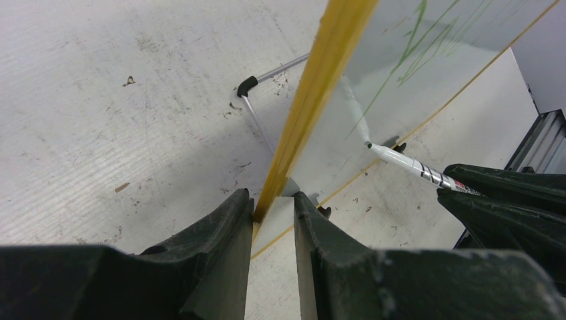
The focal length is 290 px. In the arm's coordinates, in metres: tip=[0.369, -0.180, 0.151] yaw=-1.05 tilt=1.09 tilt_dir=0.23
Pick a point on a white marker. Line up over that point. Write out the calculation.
White marker: pixel (388, 155)
Where the gripper would land: (206, 197)
Offset right in the picture ≈ 0.076 m
Offset up in the picture ≈ 0.027 m
Picture right, in the arm's axes = (cos(yaw), sin(yaw)) = (cos(-1.05), sin(-1.05)) = (0.498, -0.867)
Picture up, in the arm's axes = (-sin(yaw), cos(yaw)) = (0.867, 0.498)
Move = offset right * picture right + offset up * picture up = 0.076 * (0.498, -0.867) + 0.027 * (0.867, 0.498) = (0.061, -0.052) m
New position = tip + move = (0.369, -0.180) + (0.061, -0.052) = (0.430, -0.232) m
Length of the move = sqrt(0.061^2 + (-0.052)^2) = 0.080 m
Lined up already (within 0.02 m)? 0.080 >= 0.02, so no
